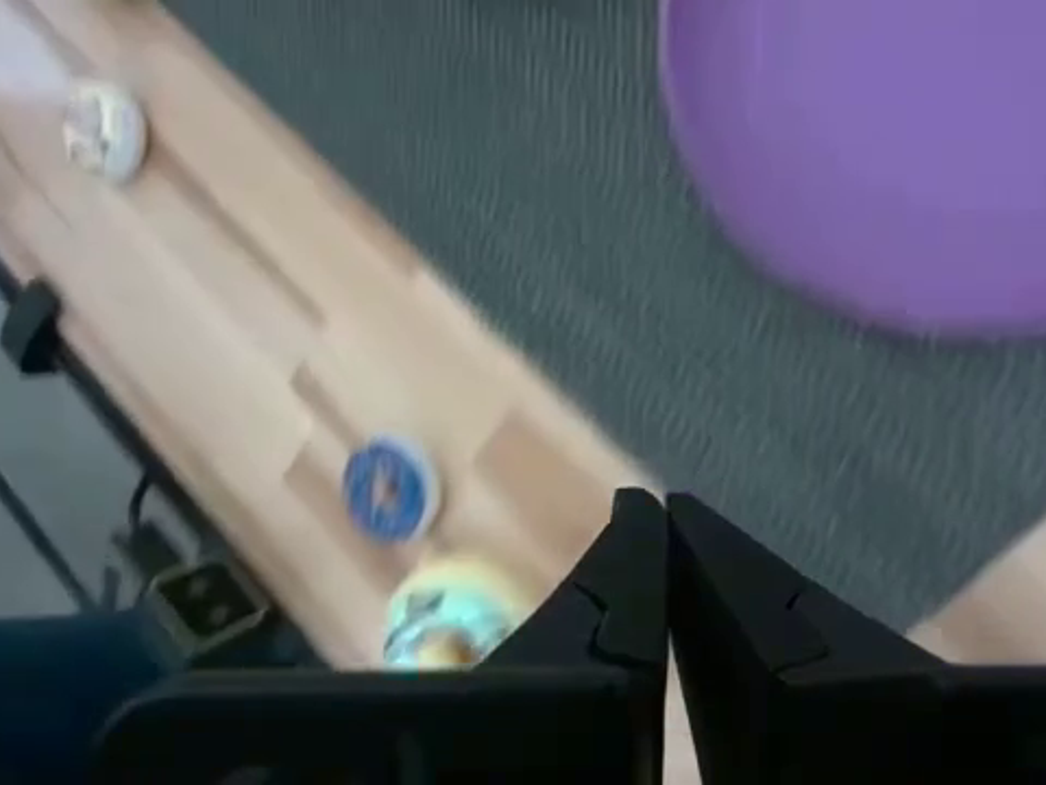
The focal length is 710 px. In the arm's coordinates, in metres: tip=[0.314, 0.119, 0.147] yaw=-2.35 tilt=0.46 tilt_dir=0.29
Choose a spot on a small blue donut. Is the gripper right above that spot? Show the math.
Small blue donut: at (386, 480)
Going straight down, the gripper lands at: (807, 390)
Error right in the image ≈ -0.175 m
Error up in the image ≈ -0.046 m
Image right, in the arm's axes = (cos(yaw), sin(yaw)) = (cos(-2.35), sin(-2.35)) = (-0.703, -0.711)
Image up, in the arm's axes = (-sin(yaw), cos(yaw)) = (0.711, -0.703)
Move = error right × image right + error up × image up = -0.175 × (-0.703, -0.711) + (-0.046) × (0.711, -0.703) = (0.090, 0.157) m
New position = tip + move = (0.314, 0.119) + (0.090, 0.157) = (0.404, 0.276) m
Distance to move = √(0.090² + 0.157²) = 0.181 m
Lined up (within 0.02 m)? 0.181 ≥ 0.02, so no
